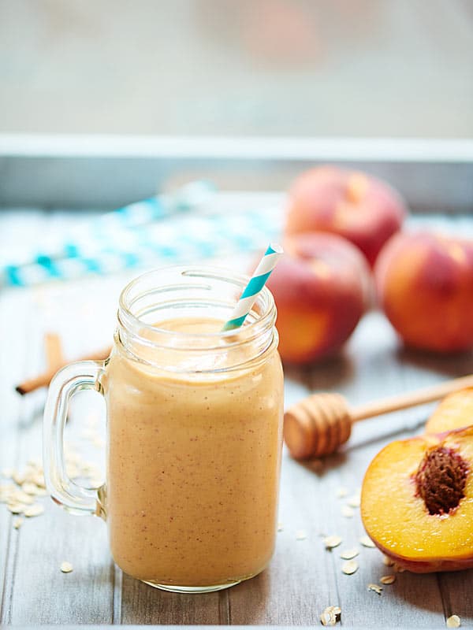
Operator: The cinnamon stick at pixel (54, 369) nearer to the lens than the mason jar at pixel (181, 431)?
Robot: nope
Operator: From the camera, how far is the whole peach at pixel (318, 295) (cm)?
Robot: approximately 72.4cm
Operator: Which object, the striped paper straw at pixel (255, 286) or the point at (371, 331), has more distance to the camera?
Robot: the point at (371, 331)
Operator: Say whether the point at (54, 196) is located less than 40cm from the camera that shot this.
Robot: nope
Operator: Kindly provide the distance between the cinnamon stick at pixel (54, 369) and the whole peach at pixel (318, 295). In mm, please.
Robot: approximately 150mm
